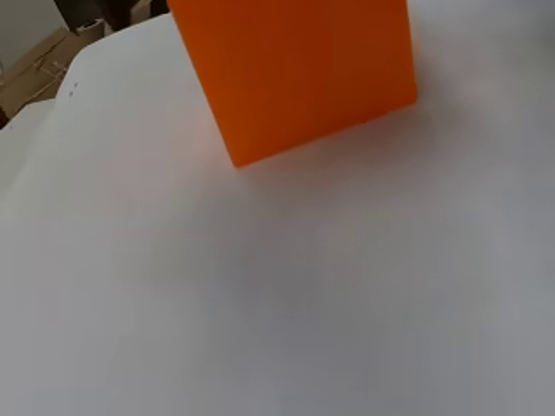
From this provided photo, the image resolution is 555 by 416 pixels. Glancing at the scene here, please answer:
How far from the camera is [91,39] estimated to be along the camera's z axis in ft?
5.036

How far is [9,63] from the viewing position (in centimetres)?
376.1

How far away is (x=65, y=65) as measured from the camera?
337.5cm

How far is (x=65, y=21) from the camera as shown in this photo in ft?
12.031

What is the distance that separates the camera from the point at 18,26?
3627mm

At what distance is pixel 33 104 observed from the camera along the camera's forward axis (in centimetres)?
74.3

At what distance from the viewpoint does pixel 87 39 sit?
1.541 metres

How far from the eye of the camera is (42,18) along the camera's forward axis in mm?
3621
